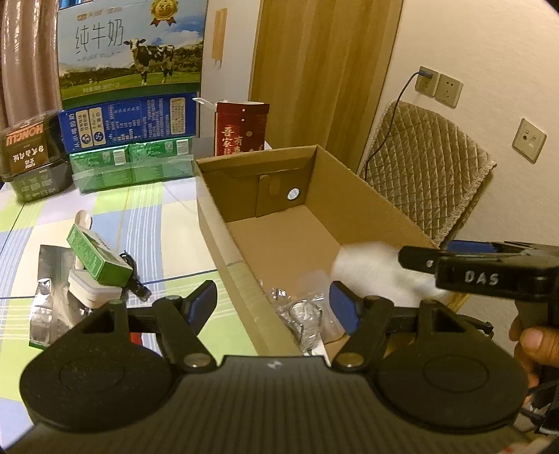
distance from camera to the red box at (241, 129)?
18.9 in

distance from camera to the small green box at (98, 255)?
10.8 in

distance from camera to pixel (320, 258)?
16.2 in

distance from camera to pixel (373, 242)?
14.4 in

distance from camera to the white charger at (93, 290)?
9.9 in

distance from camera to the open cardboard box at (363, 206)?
14.5 in

